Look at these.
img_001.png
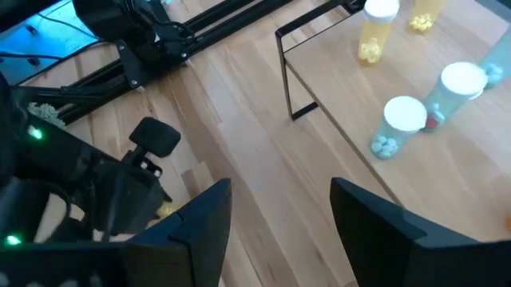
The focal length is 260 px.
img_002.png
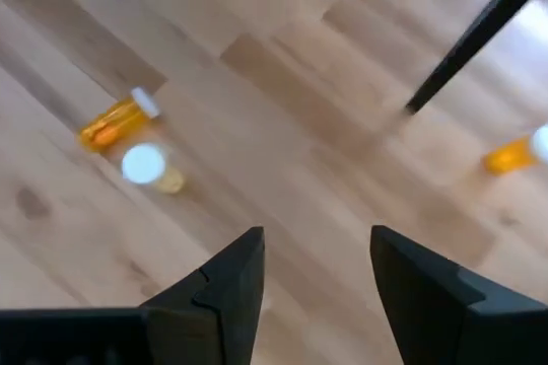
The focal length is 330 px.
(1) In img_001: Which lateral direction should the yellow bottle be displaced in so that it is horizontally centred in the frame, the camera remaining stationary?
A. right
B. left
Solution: B
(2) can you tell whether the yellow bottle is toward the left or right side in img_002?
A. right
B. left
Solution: B
